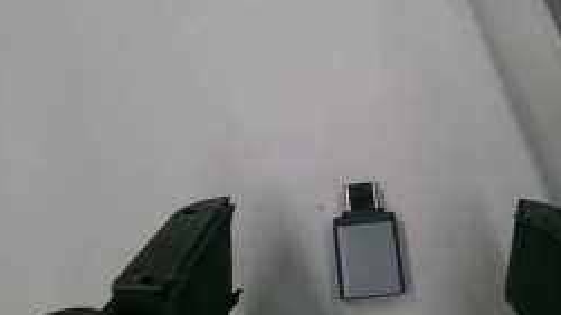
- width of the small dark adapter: 1.3 cm
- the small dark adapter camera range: 10.9 cm
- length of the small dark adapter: 2.7 cm
